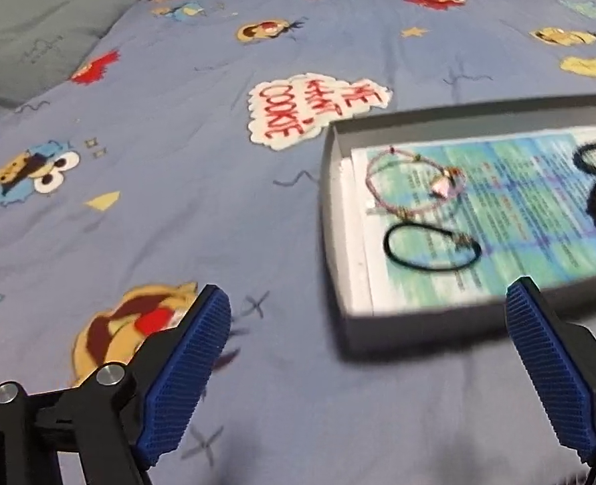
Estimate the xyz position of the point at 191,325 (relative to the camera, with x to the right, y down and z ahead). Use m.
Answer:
(-0.027, 0.021, 0.100)

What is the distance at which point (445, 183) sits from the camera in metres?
0.28

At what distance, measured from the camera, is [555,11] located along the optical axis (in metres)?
0.57

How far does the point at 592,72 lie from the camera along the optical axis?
377 mm

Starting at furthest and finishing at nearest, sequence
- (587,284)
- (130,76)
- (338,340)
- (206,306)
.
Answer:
(130,76), (338,340), (587,284), (206,306)

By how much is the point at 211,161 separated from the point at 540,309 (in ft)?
1.01

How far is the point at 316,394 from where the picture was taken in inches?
7.40

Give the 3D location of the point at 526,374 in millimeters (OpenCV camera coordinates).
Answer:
(107, 69, 171)

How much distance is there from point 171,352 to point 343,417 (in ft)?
0.37

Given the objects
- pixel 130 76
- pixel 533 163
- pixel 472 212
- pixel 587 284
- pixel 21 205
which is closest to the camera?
pixel 587 284

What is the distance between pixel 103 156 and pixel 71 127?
0.10 meters

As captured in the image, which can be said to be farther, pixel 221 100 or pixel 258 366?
pixel 221 100

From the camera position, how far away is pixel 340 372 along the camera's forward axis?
0.651ft

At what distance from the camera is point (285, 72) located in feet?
1.55

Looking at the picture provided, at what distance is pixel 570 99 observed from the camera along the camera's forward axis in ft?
0.94

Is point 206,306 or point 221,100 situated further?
point 221,100

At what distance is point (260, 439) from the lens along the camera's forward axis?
6.76 inches

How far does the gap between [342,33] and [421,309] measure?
1.674 feet

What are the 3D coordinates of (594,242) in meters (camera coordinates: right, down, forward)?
(0.189, 0.007, 0.217)

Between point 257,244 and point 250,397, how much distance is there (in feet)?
0.37

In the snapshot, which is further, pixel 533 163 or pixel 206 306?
pixel 533 163

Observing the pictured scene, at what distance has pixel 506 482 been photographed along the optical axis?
0.459 ft

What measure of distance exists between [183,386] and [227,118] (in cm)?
35.3
